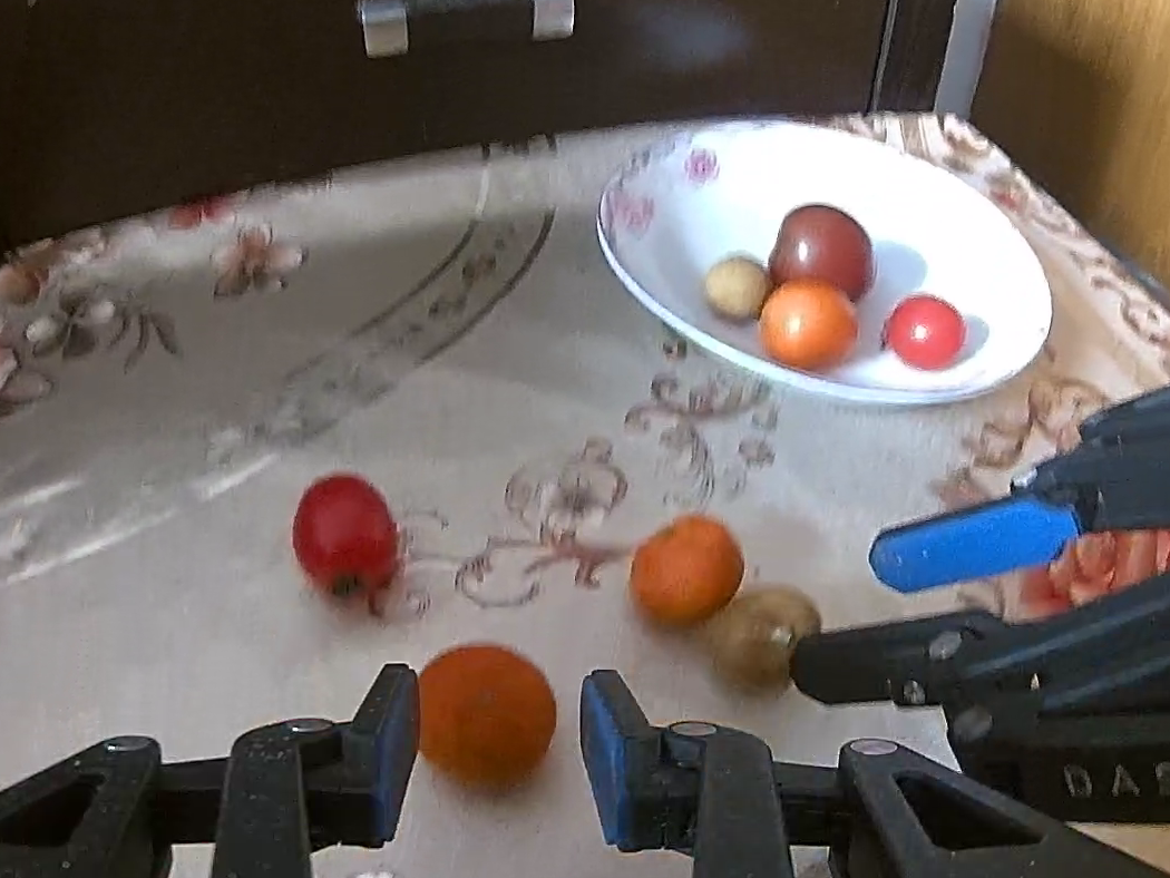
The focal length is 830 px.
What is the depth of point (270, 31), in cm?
30.4
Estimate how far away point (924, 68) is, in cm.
38.0
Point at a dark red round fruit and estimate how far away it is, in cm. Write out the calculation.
Pixel: (348, 543)
Edge pixels: (345, 475), (345, 596)
Apparent size = 596 - 475 = 121 px
Physical size ≈ 3.4 cm
Depth = focal length * physical size / apparent size = 830 * 3.4 / 121 = 23.3 cm
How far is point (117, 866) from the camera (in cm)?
6.8
